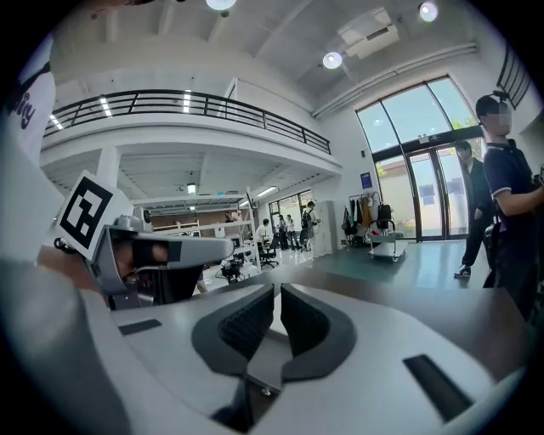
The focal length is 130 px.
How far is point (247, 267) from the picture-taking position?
2221 mm

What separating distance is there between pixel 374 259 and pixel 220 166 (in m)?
4.36

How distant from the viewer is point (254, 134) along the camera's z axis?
2039 mm

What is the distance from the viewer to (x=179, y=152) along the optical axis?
1.99 meters

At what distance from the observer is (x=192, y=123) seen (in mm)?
1439

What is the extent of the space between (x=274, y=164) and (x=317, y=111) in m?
2.95

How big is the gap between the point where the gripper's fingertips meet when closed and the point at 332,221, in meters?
4.62

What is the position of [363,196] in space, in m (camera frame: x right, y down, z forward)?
(2.624, -0.610, 3.262)

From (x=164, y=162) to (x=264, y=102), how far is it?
2983 mm

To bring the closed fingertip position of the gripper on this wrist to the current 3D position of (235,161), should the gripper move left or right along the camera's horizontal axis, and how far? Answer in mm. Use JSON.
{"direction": "left", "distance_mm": 926}

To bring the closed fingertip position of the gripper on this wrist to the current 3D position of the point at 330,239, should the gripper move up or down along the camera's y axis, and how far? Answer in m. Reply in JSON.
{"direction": "down", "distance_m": 0.695}

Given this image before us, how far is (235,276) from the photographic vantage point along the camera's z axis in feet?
6.43

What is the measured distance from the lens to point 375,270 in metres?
2.00

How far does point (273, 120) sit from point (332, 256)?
4.07 metres

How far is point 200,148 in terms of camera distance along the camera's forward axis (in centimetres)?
168.8

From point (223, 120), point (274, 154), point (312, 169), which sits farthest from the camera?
point (312, 169)

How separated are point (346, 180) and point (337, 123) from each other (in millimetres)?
2197

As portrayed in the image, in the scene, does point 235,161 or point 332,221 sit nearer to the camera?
point 235,161

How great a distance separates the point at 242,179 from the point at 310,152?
2.25 metres

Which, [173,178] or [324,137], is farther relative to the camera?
[324,137]

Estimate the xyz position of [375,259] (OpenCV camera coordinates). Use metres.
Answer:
(2.373, 0.988, 2.437)

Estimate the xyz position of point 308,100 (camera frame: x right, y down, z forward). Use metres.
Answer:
(1.237, -4.229, 3.556)

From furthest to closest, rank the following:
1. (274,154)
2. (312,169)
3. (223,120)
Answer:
1. (312,169)
2. (274,154)
3. (223,120)

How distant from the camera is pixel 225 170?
315.4 cm

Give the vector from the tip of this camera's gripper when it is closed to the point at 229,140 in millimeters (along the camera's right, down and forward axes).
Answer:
(-732, -1323, 1743)

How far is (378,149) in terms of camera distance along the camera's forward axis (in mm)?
3019
